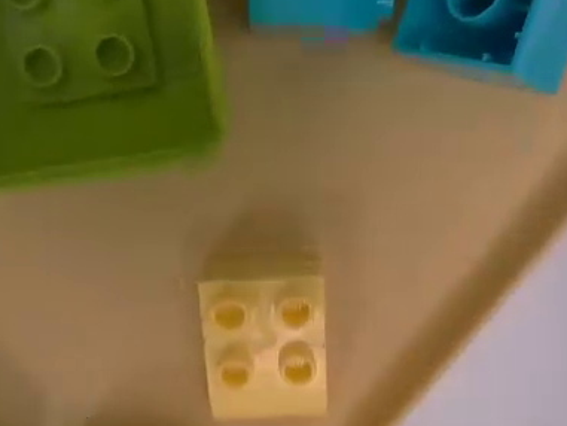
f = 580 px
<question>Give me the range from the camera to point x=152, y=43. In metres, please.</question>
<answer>0.133 metres</answer>
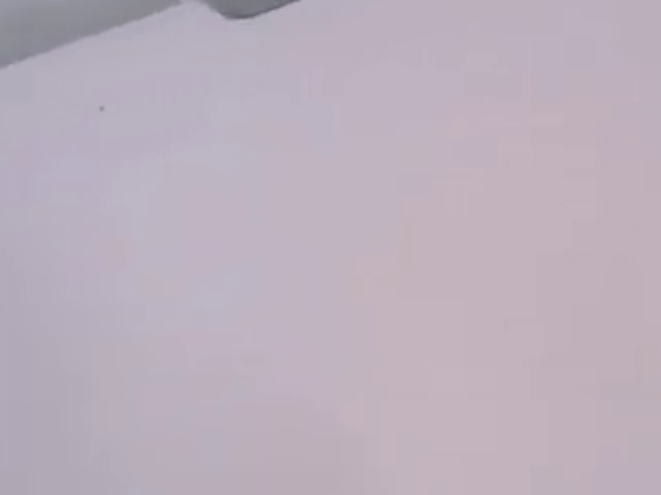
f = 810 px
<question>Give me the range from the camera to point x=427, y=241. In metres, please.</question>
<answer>0.284 metres</answer>
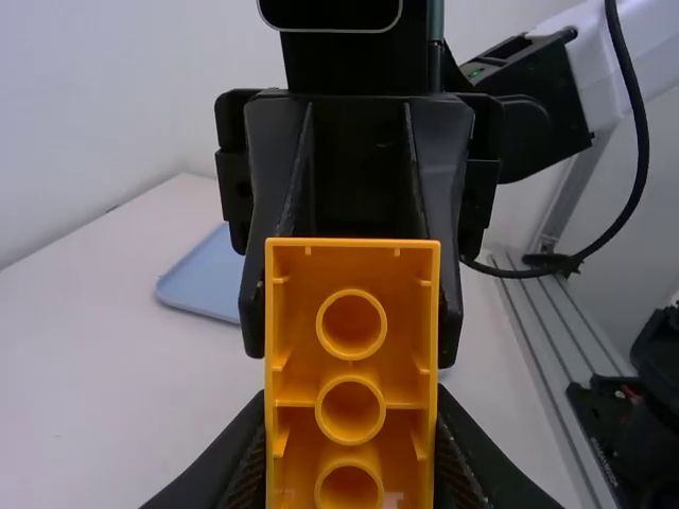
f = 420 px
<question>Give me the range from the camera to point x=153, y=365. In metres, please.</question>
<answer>0.417 metres</answer>
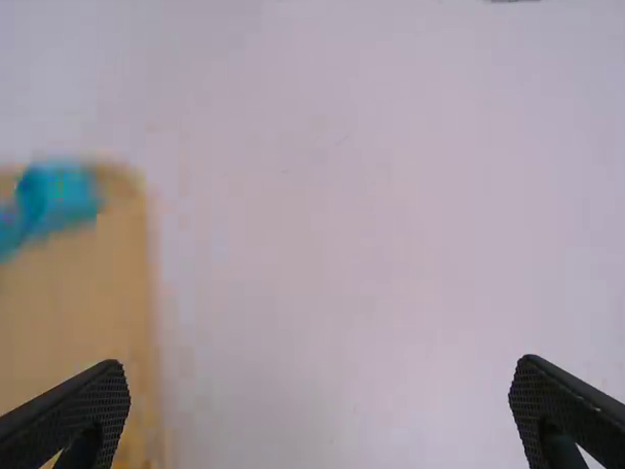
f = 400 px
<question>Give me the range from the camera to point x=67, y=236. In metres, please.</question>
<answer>0.248 metres</answer>
